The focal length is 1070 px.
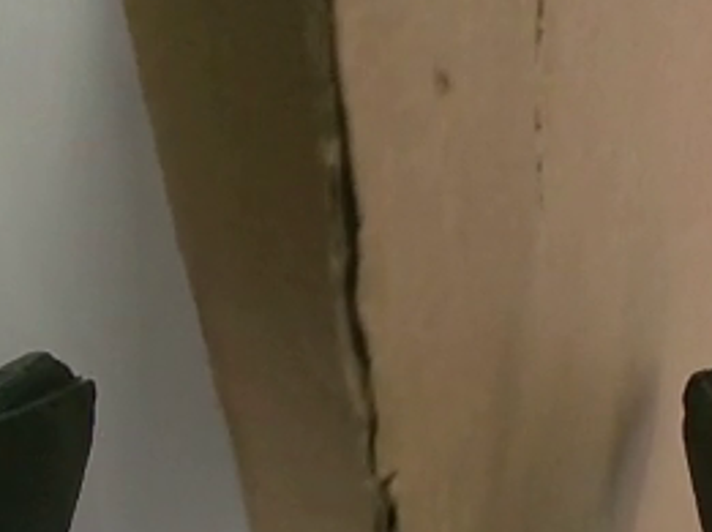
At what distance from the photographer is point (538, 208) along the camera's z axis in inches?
4.03

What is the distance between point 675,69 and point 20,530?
0.323ft

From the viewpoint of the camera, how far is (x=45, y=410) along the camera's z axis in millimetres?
132

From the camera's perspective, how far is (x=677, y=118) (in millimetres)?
142

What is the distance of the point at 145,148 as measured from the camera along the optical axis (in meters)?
0.274

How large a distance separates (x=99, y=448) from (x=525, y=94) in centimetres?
21.5

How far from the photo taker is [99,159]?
0.880 feet

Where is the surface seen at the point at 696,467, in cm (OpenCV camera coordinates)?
(4.5, 2.7, 14.0)

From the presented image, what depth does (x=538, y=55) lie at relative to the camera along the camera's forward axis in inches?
3.75

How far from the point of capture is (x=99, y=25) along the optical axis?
26.2 cm

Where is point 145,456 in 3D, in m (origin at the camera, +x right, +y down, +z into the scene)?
(-0.056, 0.051, 0.289)

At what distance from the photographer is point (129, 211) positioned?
0.902 feet

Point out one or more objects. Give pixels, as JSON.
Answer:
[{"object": "paper box", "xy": [574, 88]}]
